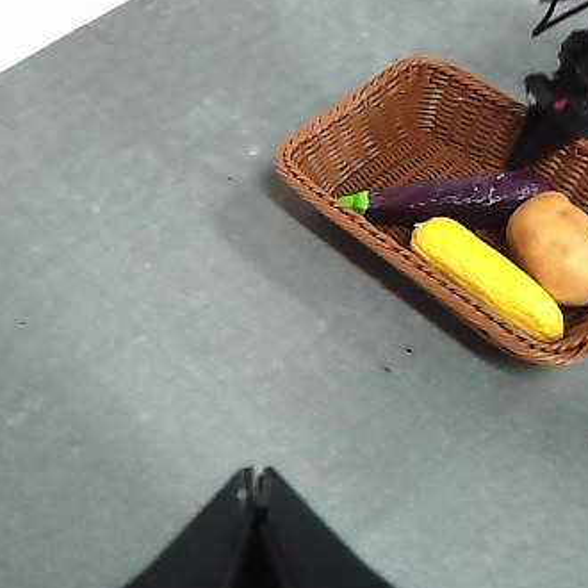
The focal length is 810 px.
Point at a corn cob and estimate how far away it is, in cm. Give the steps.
Position in the image: (483, 275)
Endpoints: (420, 223), (561, 335)
Size in pixels = √((561 - 420)² + (335 - 223)²) = 180 px
Actual size ≈ 13.3 cm
Distance = focal length × actual size / size in pixels = 810 × 13.3 / 180 = 59.9 cm
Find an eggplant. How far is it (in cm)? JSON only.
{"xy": [446, 193], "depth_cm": 65.1}
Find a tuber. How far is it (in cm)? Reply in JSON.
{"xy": [562, 246], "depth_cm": 59.2}
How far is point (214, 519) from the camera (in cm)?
10.9
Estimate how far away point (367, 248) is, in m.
0.618
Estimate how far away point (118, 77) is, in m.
0.838
